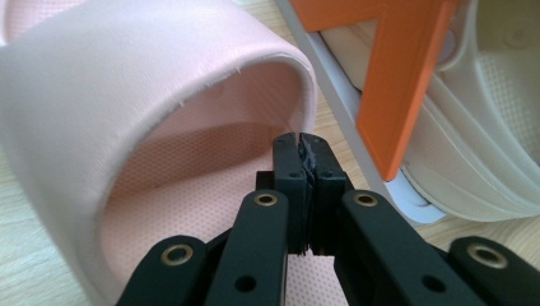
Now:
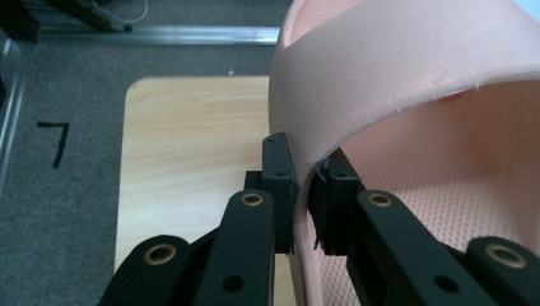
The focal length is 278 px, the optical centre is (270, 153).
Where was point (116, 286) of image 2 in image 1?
on the gripper
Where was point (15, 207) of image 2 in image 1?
out of view
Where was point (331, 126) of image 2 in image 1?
moved
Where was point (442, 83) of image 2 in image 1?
moved
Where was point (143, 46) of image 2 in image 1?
out of view
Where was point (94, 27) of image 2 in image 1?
out of view
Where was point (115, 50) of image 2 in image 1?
out of view
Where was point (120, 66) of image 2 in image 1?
out of view
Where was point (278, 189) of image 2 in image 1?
on the gripper
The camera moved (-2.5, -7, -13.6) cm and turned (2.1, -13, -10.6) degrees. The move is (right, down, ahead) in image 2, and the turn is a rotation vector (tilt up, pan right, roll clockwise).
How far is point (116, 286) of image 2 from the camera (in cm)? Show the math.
Same point in image 1: it moves with the camera, so can't triangulate
Estimated depth ~ 5.2 cm
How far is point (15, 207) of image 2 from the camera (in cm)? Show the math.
Same point in image 1: out of view, so can't triangulate
Estimated depth ~ 82.5 cm
